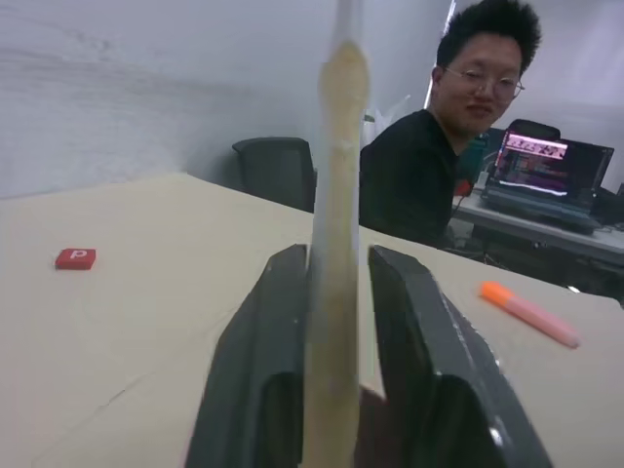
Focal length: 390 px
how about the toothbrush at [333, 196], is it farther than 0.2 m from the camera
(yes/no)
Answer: no
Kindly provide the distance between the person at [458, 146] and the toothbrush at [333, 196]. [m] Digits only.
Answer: 0.864
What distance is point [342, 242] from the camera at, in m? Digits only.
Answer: 0.097
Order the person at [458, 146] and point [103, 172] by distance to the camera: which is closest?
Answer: point [103, 172]
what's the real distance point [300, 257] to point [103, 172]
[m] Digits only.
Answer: 0.721
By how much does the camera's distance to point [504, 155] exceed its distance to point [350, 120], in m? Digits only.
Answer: 1.089
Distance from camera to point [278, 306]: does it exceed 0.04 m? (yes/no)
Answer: yes
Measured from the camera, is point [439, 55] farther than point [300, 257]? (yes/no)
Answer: yes
